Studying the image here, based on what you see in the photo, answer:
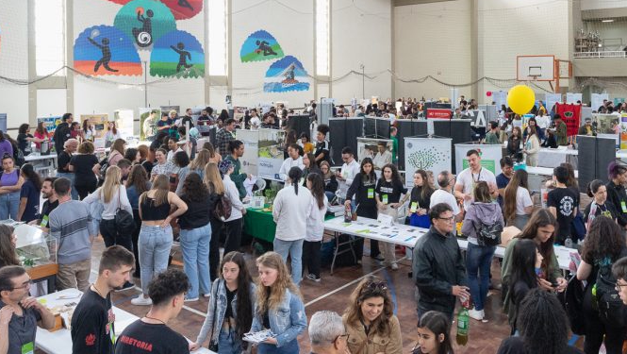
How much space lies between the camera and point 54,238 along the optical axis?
5.57 metres

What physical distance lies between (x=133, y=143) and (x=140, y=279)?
31.5 ft

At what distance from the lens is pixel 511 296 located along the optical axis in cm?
402

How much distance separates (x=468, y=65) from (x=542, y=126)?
1258 centimetres

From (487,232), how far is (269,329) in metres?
2.54

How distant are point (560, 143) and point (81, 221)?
1104 cm

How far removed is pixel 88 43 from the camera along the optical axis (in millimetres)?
16989

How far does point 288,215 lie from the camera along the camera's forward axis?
21.1 ft

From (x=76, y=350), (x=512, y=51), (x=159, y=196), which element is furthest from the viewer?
(x=512, y=51)

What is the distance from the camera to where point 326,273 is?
25.1 feet

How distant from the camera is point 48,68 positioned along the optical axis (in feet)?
53.9

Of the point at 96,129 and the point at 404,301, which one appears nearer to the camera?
the point at 404,301

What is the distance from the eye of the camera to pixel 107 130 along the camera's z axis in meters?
15.4

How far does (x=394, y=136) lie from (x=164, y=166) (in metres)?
5.43

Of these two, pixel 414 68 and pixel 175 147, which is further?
pixel 414 68

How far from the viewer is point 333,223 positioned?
24.4 feet

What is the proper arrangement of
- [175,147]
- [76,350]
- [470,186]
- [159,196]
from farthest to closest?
[175,147], [470,186], [159,196], [76,350]

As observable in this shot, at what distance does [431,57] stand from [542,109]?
12.5m

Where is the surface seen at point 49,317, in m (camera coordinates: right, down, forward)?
(-1.45, 0.78, 3.52)

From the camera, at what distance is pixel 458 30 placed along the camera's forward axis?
26281 millimetres

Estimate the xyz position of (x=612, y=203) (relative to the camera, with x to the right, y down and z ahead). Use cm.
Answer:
(290, 26, 555)

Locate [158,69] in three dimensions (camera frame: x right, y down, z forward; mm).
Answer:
(-4540, -3204, 18539)

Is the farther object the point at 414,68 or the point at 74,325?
the point at 414,68
